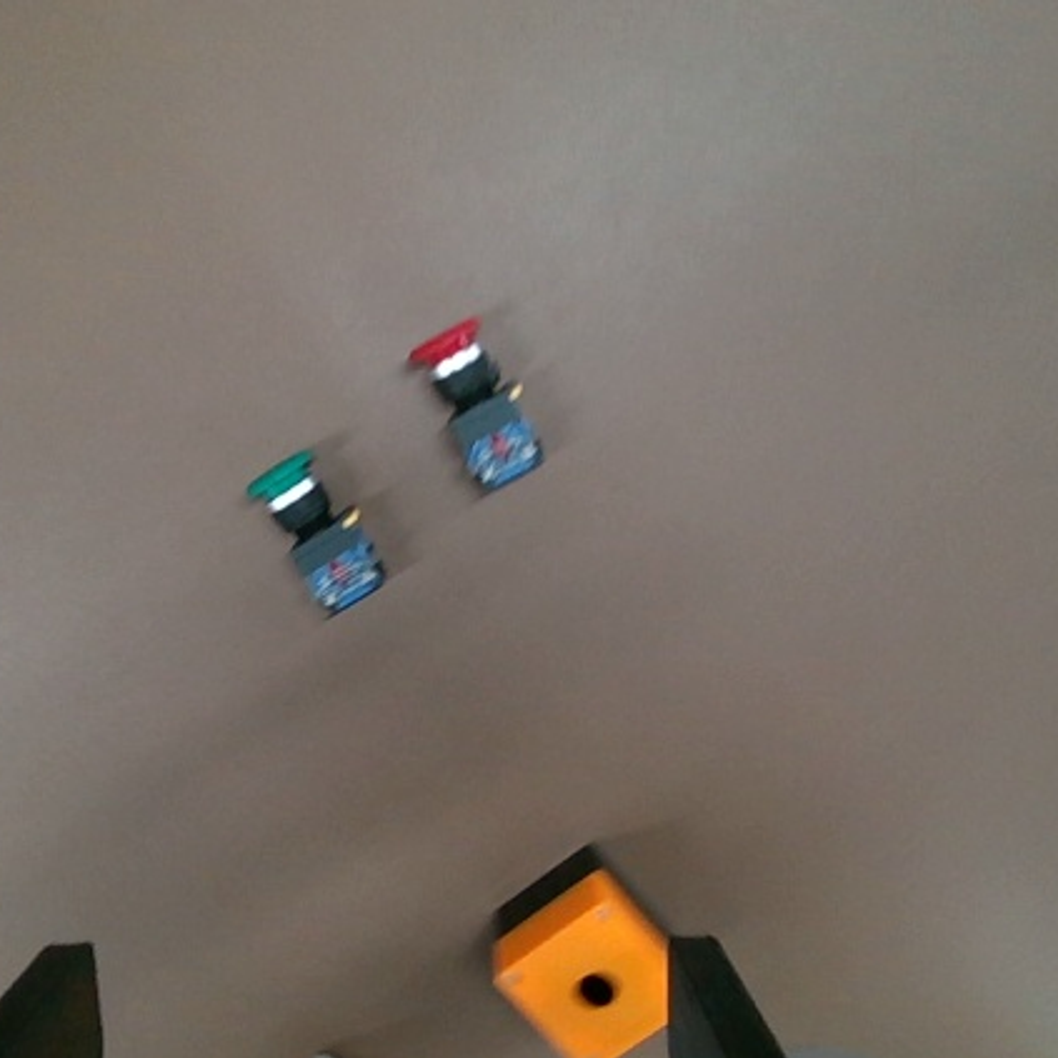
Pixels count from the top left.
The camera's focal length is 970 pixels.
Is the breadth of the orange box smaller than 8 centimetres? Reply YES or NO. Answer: NO
